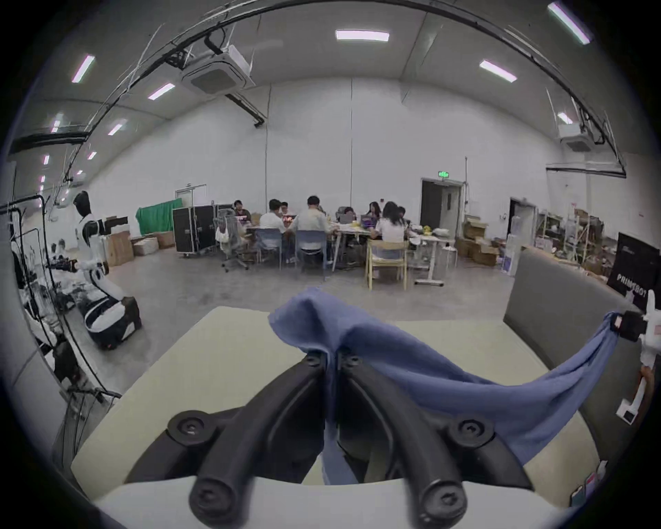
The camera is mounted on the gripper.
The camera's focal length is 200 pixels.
**Question:** what depth is pixel column 230, row 187 at
A rough figure will do.
**Answer:** 5.5 m, roughly.

**Question:** How far back from the lens is pixel column 298, row 148? A rough figure will do.
**Answer:** About 5.0 m from the camera.

**Question:** How far from the camera would you say pixel column 381, row 162 is? A rough figure will do.
**Answer:** Approximately 5.0 m.

**Question:** I'd like the distance from the camera to pixel column 361, row 186. A rough figure will do.
**Answer:** Its depth is about 5.2 m.

**Question:** Please verify whether the lens is less than 7 m from pixel column 434, row 127. True or false?
**Answer:** True

